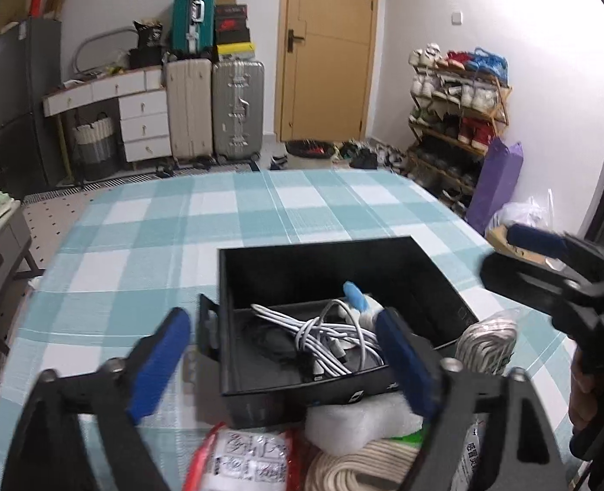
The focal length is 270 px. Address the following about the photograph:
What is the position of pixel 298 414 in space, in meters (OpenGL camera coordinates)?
(-0.001, -0.109, -0.146)

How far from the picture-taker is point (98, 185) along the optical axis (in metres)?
1.404

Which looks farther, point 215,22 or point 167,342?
point 215,22

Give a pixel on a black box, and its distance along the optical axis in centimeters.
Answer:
(437, 270), 20.2 centimeters

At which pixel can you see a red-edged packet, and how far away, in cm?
[246, 465], 11.4 cm

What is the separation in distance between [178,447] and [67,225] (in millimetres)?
1509

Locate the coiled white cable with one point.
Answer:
(320, 335)

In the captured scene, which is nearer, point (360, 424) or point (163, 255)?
point (360, 424)

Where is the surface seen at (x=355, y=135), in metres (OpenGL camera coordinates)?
(0.559, 1.104, -2.499)

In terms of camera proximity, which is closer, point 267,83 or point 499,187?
point 499,187

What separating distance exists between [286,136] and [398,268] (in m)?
2.299

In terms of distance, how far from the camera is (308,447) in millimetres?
143

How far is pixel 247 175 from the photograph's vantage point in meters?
0.506

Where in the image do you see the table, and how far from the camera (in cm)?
(156, 244), 30.6 cm

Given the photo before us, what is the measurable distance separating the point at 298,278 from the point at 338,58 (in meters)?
2.451

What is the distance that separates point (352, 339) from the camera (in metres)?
0.192

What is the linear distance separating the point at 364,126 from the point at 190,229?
253.1 cm

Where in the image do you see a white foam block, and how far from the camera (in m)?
(354,422), 0.119 m

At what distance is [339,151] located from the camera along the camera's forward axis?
1.901 meters

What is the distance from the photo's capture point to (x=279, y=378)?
19.1cm

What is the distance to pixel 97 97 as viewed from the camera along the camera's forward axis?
114.6 cm

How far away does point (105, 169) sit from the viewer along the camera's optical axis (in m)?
1.458
